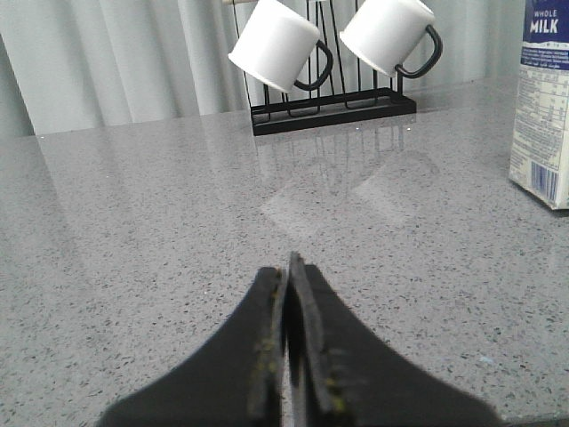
Operator: Is the distance from the camera to point (x=270, y=294) greater than the distance to point (x=225, y=250)?
Robot: no
Operator: how about point (x=540, y=39), is it farther than 0.5 meters from the camera
Robot: no
Operator: Can you measure point (x=159, y=274) to point (x=223, y=286)?
Robot: About 0.053 meters apart.
Operator: Check whether point (x=159, y=274) lies at a greater depth than point (x=504, y=338).
Robot: yes
Operator: From this vantage point, how far off is point (x=223, y=286)?
Robot: About 0.277 meters.
Operator: Estimate the camera's range to point (x=437, y=29).
Robot: The depth is 0.740 meters.
Operator: Can you measure point (x=437, y=29) to point (x=504, y=338)?
Robot: approx 0.651 meters
Operator: How far would I have to move to get from point (x=270, y=294) to point (x=540, y=39) in a straight line?
Robot: Best guess: 0.289 meters.
